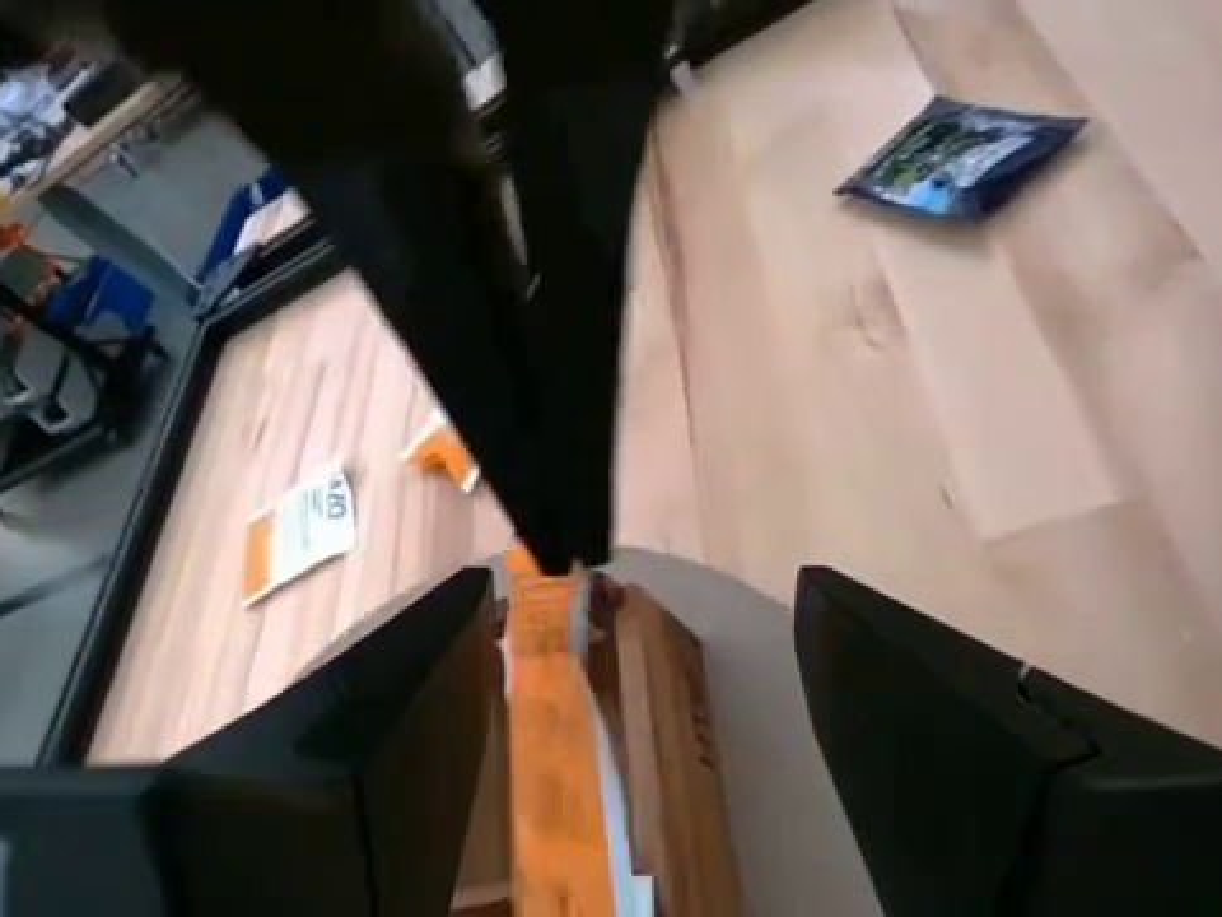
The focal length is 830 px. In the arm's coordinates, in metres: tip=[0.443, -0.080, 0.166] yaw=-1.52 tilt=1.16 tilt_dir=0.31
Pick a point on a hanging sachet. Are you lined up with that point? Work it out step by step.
Hanging sachet: pixel (546, 689)
Going straight down, the gripper lands at: (650, 609)
Gap right in the image ≈ -0.015 m
Gap up in the image ≈ -0.007 m
Image right, in the arm's axes = (cos(yaw), sin(yaw)) = (cos(-1.52), sin(-1.52)) = (0.051, -0.999)
Image up, in the arm's axes = (-sin(yaw), cos(yaw)) = (0.999, 0.051)
Move = gap right × image right + gap up × image up = -0.015 × (0.051, -0.999) + (-0.007) × (0.999, 0.051) = (-0.008, 0.015) m
Target = tip + move = (0.443, -0.080) + (-0.008, 0.015) = (0.435, -0.065) m
Distance to move = √((-0.008)² + 0.015²) = 0.017 m
Lined up (within 0.02 m)? 0.017 < 0.02, so yes
